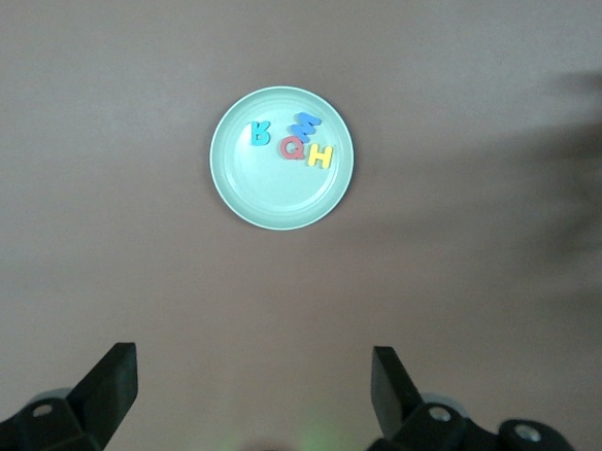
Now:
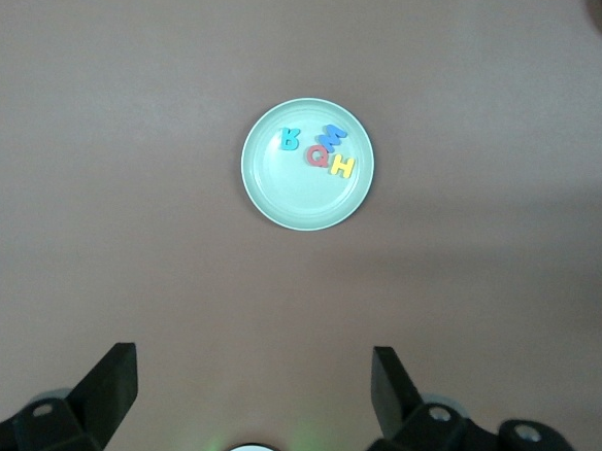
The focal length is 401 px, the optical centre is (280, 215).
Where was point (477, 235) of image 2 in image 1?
[473, 213]
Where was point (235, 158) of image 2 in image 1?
[204, 160]
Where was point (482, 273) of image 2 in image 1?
[482, 253]
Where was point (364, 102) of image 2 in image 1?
[336, 84]
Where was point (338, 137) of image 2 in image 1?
[312, 125]
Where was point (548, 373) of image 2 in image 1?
[562, 349]
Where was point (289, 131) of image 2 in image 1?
[258, 124]
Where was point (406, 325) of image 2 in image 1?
[407, 316]
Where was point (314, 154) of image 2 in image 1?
[288, 147]
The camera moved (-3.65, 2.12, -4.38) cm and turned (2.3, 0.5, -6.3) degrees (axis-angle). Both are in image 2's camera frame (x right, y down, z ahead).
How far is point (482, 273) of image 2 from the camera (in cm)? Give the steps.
Same point in image 1: (482, 253)
Lens distortion: small
Corrected for the turn = (482, 253) rotated by (-2.3, -0.5, 6.3) degrees = (473, 291)
Disparity in y = 291 − 273 = 18 px
Pixels from centre = 291 − 215 = 76 px
Depth = (focal length × move down − pixels from centre × move ahead) ÷ disparity = (401 × 2.12 − 76 × (-4.38)) ÷ 18 = (850.12 − (-332.88)) ÷ 18 = 1183 ÷ 18 = 65.7 cm
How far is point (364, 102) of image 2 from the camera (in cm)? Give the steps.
Same point in image 1: (336, 84)
Lens distortion: small
Corrected for the turn = (336, 84) rotated by (-2.3, -0.5, 6.3) degrees = (345, 108)
Disparity in x = 345 − 364 = -19 px
Pixels from centre = 345 − 280 = 65 px
Depth = (focal length × move right − pixels from centre × move ahead) ÷ disparity = (401 × (-3.65) − 65 × (-4.38)) ÷ (-19) = (-1463.65 − (-284.7)) ÷ (-19) = -1178.95 ÷ (-19) = 62.1 cm
